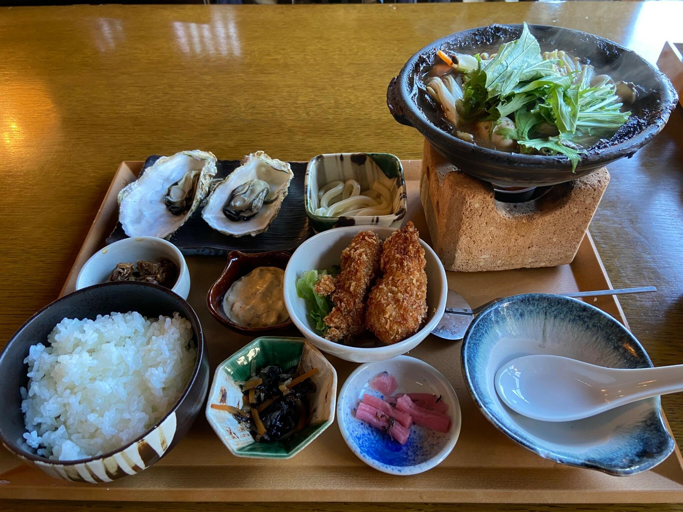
dist the black rectangular plate near (x=224, y=244) to the metal spoon near (x=466, y=315)?
a: 200 mm
b: 134 mm
c: 301 mm
=> a: 200 mm
dist the small blue speckled dish near (x=574, y=340) to the green octagonal dish near (x=242, y=373)?
a: 109 mm
b: 885 mm
c: 441 mm
d: 219 mm
=> d: 219 mm
dist the surface at (x=158, y=375) to the surface at (x=407, y=333)?
a: 154 mm
b: 102 mm
=> a: 154 mm
dist the surface at (x=544, y=367) to the surface at (x=529, y=104)?
a: 113 mm
b: 177 mm
=> b: 177 mm
